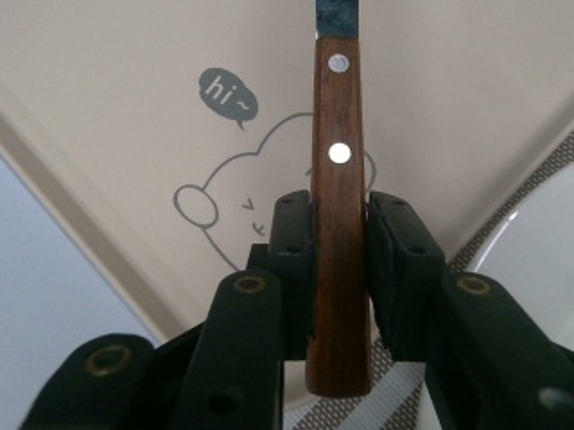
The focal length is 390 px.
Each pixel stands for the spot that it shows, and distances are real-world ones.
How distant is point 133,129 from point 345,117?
0.372 ft

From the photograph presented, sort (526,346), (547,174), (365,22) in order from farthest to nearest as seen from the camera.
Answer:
(365,22) > (547,174) > (526,346)

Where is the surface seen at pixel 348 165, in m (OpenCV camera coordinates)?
(0.015, -0.012, 0.092)

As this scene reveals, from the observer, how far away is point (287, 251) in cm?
7.5

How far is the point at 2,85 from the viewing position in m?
0.19

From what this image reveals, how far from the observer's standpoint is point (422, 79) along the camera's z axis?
159 millimetres

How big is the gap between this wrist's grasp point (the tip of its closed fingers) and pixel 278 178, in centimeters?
5.6

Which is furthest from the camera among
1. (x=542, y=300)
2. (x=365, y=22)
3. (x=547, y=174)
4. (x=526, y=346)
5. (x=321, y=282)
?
(x=365, y=22)

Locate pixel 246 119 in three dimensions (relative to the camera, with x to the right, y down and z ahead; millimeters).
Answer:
(-17, -41, 167)

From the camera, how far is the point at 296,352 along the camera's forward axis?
75 millimetres

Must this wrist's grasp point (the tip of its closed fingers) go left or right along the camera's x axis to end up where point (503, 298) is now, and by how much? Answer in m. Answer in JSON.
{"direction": "right", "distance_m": 0.022}

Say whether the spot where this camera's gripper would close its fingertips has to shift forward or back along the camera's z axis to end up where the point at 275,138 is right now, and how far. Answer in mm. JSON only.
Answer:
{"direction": "forward", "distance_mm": 52}

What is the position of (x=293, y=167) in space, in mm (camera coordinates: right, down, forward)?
(3, -19, 160)

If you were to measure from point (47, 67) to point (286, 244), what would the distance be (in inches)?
6.76

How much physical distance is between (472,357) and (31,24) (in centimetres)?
23.1

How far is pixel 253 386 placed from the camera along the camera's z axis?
49 millimetres

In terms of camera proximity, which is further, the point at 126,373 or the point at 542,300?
the point at 542,300

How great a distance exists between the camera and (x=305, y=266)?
74 millimetres

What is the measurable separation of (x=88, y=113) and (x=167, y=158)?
0.145 ft

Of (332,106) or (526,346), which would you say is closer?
(526,346)

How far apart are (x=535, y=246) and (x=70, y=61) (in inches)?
8.08

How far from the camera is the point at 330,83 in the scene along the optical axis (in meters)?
0.10

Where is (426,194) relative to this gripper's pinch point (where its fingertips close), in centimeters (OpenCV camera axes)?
(3.9, -1.5, 3.8)

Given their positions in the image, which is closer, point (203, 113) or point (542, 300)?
point (542, 300)

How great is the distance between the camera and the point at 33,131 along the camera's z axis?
18.0cm

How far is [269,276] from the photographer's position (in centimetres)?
7.2

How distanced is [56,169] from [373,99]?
5.52 inches
